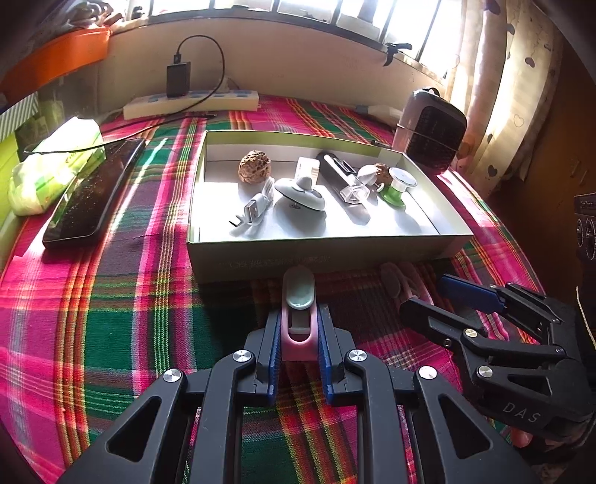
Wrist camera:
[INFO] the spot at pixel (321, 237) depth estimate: 12.2 cm
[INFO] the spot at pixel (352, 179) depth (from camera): 20.1 cm
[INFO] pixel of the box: (317, 257)
